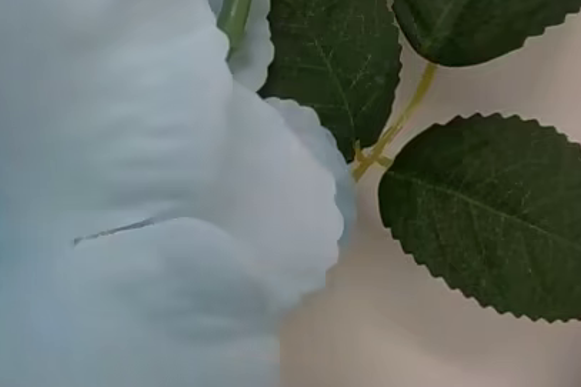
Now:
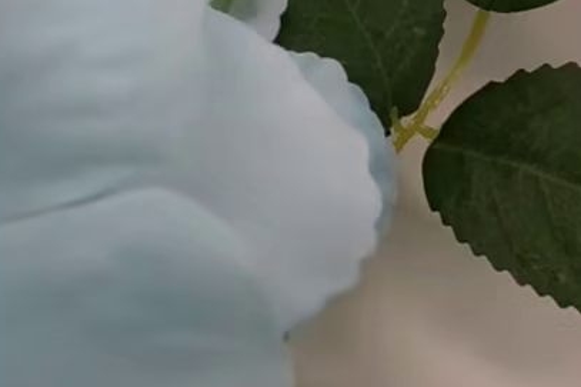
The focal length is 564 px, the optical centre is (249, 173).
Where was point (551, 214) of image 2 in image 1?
[477, 232]
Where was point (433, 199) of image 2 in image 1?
[386, 217]
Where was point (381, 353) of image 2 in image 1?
[341, 345]
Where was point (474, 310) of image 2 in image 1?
[421, 309]
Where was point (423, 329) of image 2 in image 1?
[377, 325]
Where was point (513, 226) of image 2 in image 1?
[447, 241]
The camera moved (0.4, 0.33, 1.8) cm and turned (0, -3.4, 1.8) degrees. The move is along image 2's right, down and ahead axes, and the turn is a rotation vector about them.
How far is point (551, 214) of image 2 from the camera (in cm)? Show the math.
Match in image 1: (477, 232)
Lens distortion: small
Corrected for the turn = (477, 232) rotated by (0, 3.4, -1.8) degrees = (519, 226)
Shift in x = 519 - 551 = -32 px
Pixels from centre = 519 - 249 = 270 px
Depth = (focal length * move right - pixels from centre * move ahead) / shift = (564 * 0.4 - 270 * 1.8) / (-32) = (225.6 - 486) / (-32) = -260.4 / (-32) = 8.1 cm
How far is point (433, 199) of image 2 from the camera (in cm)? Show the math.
Match in image 1: (386, 217)
Lens distortion: small
Corrected for the turn = (386, 217) rotated by (0, 3.4, -1.8) degrees = (423, 213)
Shift in y = 213 - 199 = 14 px
Pixels from centre = 213 - 173 = 40 px
Depth = (focal length * move down - pixels from centre * move ahead) / shift = (564 * 0.33 - 40 * 1.8) / 14 = (186.12 - 72) / 14 = 114.12 / 14 = 8.2 cm
